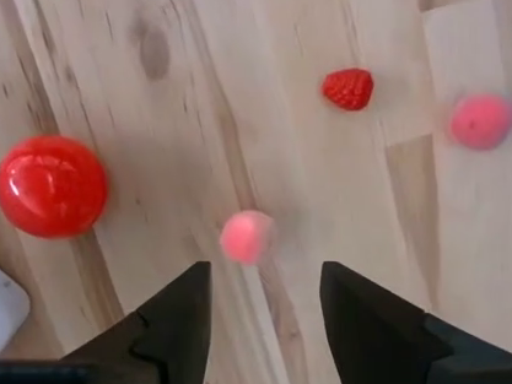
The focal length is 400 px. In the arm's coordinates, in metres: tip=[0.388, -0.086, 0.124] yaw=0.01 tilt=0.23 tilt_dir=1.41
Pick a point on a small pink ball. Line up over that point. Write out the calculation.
Small pink ball: pixel (247, 232)
Spot straight below the gripper: (248, 224)
Error right in the picture ≈ -0.001 m
Error up in the picture ≈ -0.004 m
Picture right, in the arm's axes = (cos(yaw), sin(yaw)) = (cos(0.01), sin(0.01)) = (1.000, 0.010)
Picture up, in the arm's axes = (-sin(yaw), cos(yaw)) = (-0.010, 1.000)
Move = error right × picture right + error up × picture up = -0.001 × (1.000, 0.010) + (-0.004) × (-0.010, 1.000) = (-0.001, -0.004) m
Target = tip + move = (0.388, -0.086) + (-0.001, -0.004) = (0.387, -0.090) m
Length of the move = √((-0.001)² + (-0.004)²) = 0.004 m
Lined up before the move (within 0.02 m)? 0.004 < 0.02, so yes
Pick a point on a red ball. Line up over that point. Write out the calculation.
Red ball: pixel (53, 192)
Spot straight below the gripper: (248, 224)
Error right in the picture ≈ -0.098 m
Error up in the picture ≈ 0.020 m
Picture right, in the arm's axes = (cos(yaw), sin(yaw)) = (cos(0.01), sin(0.01)) = (1.000, 0.010)
Picture up, in the arm's axes = (-sin(yaw), cos(yaw)) = (-0.010, 1.000)
Move = error right × picture right + error up × picture up = -0.098 × (1.000, 0.010) + 0.020 × (-0.010, 1.000) = (-0.098, 0.019) m
Target = tip + move = (0.388, -0.086) + (-0.098, 0.019) = (0.290, -0.067) m
Length of the move = √((-0.098)² + 0.019²) = 0.100 m
Lined up before the move (within 0.02 m)? 0.100 ≥ 0.02, so no
